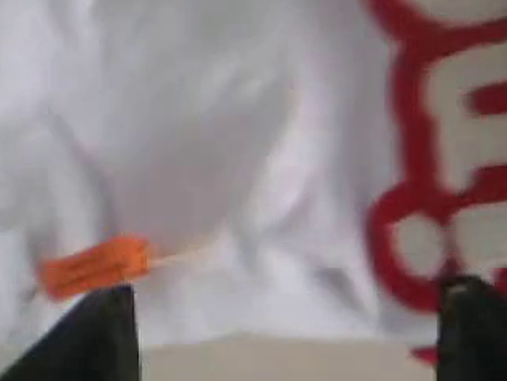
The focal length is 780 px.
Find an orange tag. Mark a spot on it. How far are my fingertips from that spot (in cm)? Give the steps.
Where the fingertips would meet: at (285, 339), depth ≈ 12.0 cm
Orange tag: at (96, 265), depth ≈ 24.3 cm
Ahead = object depth - fingertip depth = 24.3 - 12.0 = 12.3 cm
Right of the fingertips ≈ -5.7 cm
Down from the fingertips ≈ 1.0 cm
Total distance = sqrt(ahead^2 + right^2 + down^2) = sqrt(12.3^2 + (-5.7)^2 + 1.0^2) = 13.6 cm
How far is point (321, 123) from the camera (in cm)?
24.7
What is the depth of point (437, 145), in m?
0.228
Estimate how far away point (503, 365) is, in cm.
8.9
